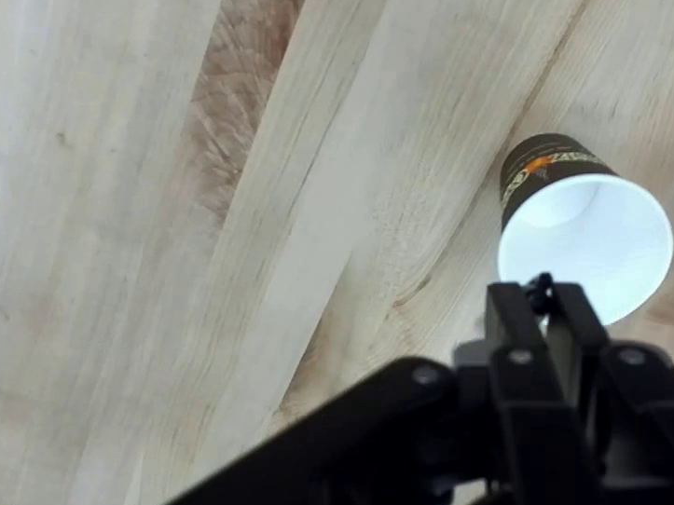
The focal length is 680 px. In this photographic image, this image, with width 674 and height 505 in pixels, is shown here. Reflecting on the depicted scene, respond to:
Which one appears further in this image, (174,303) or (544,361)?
(174,303)

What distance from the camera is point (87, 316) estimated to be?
1.670 feet

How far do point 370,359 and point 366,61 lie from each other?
0.728ft

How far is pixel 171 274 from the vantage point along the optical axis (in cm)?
48.6

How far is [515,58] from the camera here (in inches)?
15.60

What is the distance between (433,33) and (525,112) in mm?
74

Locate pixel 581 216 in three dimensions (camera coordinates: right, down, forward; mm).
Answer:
(157, -23, 427)

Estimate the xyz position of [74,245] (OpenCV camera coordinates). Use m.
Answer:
(-0.174, -0.005, 0.481)

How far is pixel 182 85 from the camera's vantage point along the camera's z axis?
42.1 centimetres

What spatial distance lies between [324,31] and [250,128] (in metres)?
0.076

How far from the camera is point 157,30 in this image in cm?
40.7

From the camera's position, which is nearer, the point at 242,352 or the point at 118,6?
the point at 118,6

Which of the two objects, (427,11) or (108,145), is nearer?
(427,11)

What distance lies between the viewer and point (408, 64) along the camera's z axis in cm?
40.3

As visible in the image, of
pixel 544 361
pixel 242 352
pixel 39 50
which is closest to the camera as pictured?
pixel 544 361

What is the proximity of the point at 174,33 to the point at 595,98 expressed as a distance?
0.824 feet

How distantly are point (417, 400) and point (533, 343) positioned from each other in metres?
0.032

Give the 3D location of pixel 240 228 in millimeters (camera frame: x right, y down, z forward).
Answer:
(-63, -16, 465)

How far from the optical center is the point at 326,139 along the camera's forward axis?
42.9 centimetres

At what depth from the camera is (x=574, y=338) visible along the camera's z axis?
0.137m

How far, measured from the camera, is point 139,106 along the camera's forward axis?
43.0cm

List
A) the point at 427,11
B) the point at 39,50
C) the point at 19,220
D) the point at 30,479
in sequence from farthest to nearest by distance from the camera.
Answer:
the point at 30,479 → the point at 19,220 → the point at 39,50 → the point at 427,11

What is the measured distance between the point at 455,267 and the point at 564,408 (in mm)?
372
